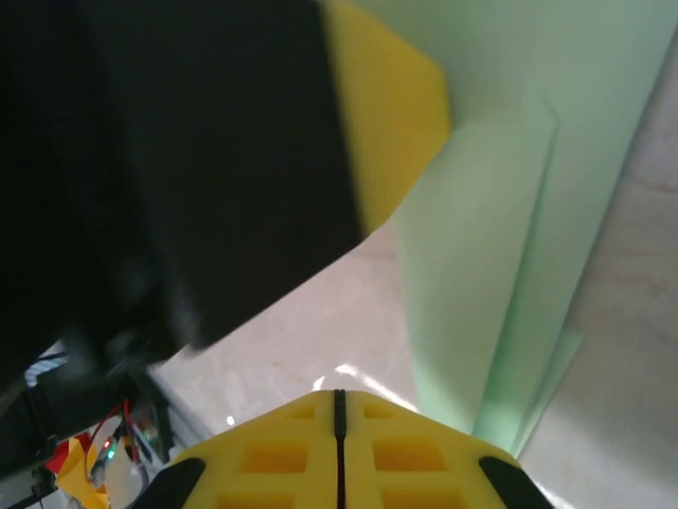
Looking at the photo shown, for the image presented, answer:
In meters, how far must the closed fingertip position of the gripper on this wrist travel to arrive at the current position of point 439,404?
0.038

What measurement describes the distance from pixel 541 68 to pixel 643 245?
0.122 feet

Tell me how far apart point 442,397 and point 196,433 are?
0.229 m

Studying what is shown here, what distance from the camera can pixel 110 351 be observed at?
0.067m

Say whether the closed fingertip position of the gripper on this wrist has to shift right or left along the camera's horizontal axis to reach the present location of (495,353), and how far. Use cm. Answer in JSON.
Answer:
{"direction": "right", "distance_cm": 3.8}

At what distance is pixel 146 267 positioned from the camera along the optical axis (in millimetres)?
65

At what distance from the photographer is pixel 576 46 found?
7.3cm

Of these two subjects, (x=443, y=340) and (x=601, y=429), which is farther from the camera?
(x=443, y=340)

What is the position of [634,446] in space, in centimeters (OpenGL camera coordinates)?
(6.0, -3.8, -8.3)

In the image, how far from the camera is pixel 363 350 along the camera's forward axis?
0.445ft

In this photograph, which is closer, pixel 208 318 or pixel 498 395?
pixel 208 318

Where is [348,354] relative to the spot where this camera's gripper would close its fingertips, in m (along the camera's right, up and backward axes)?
(0.003, 0.001, -0.049)

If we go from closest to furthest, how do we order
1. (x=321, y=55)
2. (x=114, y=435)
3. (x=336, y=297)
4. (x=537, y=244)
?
(x=321, y=55) → (x=537, y=244) → (x=336, y=297) → (x=114, y=435)

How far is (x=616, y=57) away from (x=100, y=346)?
0.097 m

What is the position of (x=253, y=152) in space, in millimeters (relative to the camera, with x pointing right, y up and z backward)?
(-11, 15, -58)

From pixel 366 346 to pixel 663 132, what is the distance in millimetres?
94

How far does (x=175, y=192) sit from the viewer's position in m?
0.056

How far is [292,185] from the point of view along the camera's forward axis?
0.202 ft

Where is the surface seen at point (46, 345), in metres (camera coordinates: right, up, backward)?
(-0.047, -0.015, -0.068)

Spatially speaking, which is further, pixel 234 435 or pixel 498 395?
pixel 498 395

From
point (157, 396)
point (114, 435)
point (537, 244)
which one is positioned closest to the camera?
point (537, 244)

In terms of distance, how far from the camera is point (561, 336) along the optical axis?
0.287ft

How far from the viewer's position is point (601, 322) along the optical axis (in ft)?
0.267

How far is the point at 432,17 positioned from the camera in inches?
3.55

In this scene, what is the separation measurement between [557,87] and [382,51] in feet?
0.117

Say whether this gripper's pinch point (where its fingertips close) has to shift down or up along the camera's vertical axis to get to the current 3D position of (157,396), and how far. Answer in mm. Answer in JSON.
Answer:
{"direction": "down", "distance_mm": 76}

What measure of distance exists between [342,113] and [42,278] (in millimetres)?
51
